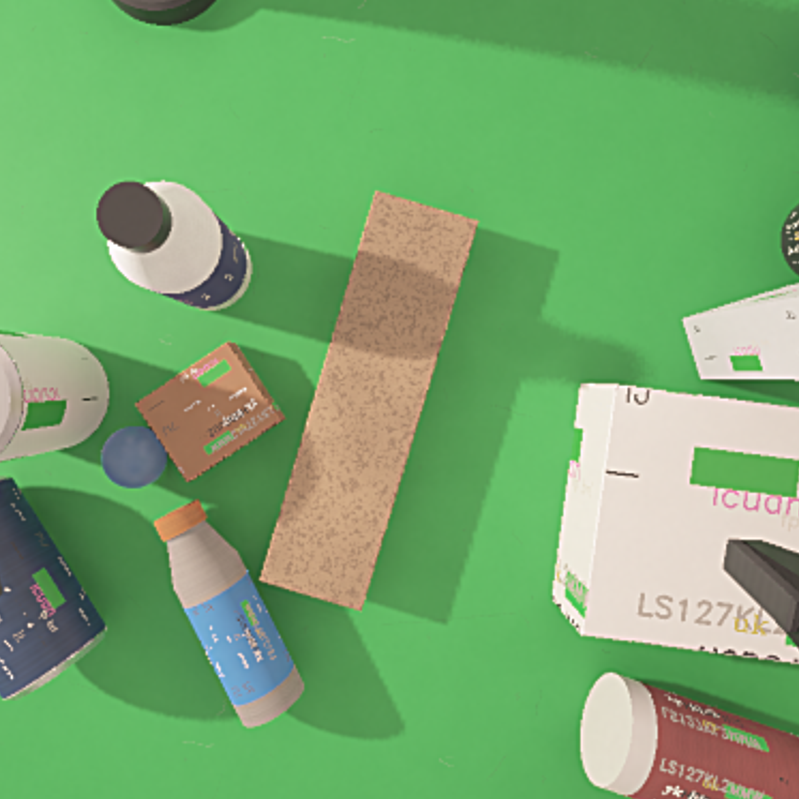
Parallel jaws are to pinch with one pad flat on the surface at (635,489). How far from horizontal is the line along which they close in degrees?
90
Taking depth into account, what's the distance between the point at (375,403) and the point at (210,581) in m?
0.147
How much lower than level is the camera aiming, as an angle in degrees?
87
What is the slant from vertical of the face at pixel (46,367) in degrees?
0
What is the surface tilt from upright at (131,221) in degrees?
90
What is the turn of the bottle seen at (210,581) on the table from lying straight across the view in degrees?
63
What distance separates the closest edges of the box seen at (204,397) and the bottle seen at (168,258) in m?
0.025
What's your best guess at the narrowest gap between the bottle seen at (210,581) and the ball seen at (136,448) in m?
0.023
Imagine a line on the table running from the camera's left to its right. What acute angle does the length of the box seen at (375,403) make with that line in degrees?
73
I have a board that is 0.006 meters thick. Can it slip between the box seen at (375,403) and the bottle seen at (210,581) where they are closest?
yes
